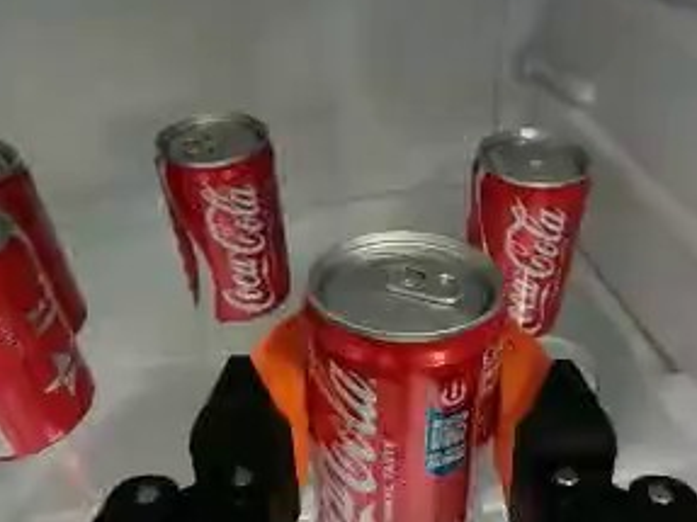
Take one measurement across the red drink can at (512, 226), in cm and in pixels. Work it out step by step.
Real size ≈ 5.5 cm
Endpoints: (469, 216), (577, 242)
Size in the image = √((577 - 469)² + (242 - 216)²) = 111 px
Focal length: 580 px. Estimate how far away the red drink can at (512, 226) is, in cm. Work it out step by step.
Distance from the camera = focal length · real size / size in the image = 580 · 5.5 / 111 = 28.7 cm
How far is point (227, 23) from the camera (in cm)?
39.0
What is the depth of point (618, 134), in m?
0.317
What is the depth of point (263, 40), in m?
0.400
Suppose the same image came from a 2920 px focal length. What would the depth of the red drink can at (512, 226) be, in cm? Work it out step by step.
Distance from the camera = focal length · real size / size in the image = 2920 · 5.5 / 111 = 144.7 cm
